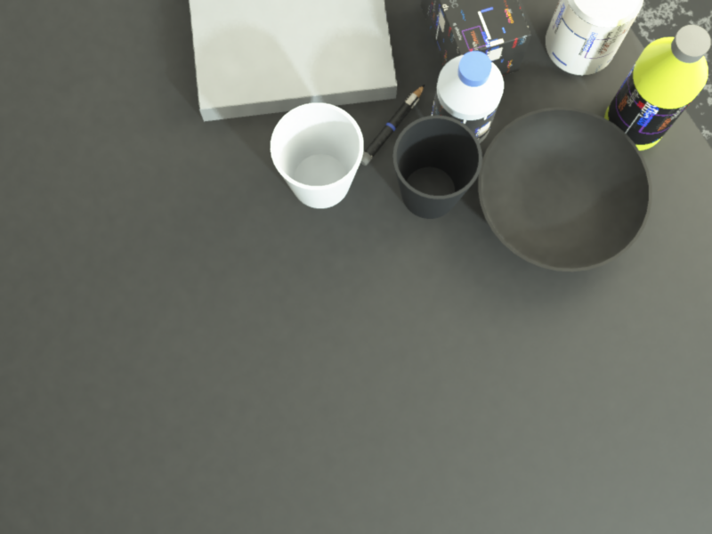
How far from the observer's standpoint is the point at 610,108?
96.3 centimetres

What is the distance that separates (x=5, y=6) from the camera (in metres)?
1.01

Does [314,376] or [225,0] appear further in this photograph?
[225,0]

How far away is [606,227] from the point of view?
3.099 ft

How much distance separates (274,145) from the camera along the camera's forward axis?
2.879 feet

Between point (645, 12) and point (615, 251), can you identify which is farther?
point (645, 12)

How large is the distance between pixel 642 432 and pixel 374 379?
0.26 meters

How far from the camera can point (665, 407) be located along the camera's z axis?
91.0 cm

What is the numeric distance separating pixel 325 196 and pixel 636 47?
381mm

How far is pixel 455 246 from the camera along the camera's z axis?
94.9 centimetres

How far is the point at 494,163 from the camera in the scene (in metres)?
0.95

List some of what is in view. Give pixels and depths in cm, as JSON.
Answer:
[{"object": "bottle", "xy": [660, 85], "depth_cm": 85.1}]

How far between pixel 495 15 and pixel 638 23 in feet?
3.44

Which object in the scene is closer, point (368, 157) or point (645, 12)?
point (368, 157)

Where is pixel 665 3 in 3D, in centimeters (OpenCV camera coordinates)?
(61.1, -52.1, 187.1)

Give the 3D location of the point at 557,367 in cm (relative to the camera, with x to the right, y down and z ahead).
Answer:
(19.5, 9.7, 91.9)

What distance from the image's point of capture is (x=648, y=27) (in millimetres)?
1858

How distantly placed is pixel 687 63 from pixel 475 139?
0.19 metres
